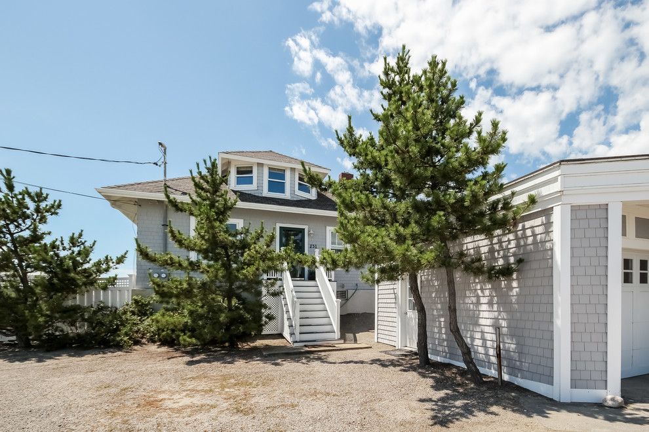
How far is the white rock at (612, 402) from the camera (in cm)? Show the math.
Endpoints: (602, 401), (625, 404)
Real span ≈ 31.9 cm
Apparent span = sqrt((625 - 602)^2 + (404 - 401)^2) = 23 px
Focal length ≈ 350 px
Depth = focal length * real span / apparent span = 350 * 31.9 / 23 = 485.4 cm
